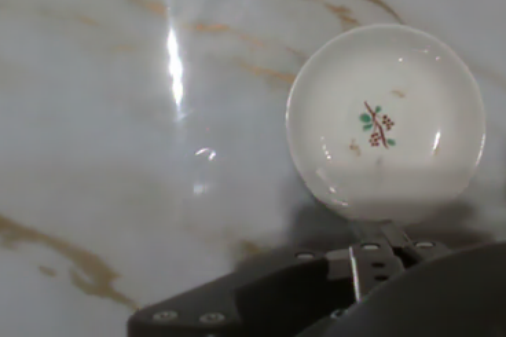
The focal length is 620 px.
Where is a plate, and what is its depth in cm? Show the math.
Position in the image: (387, 116)
Edge pixels: (286, 123), (484, 123)
Span in the image = 484 - 286 = 198 px
True span ≈ 10.2 cm
Distance from the camera = focal length * true span / span in the image = 620 * 10.2 / 198 = 31.9 cm
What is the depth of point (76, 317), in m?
0.318
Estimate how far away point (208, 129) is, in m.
0.329
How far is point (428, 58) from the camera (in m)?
0.324
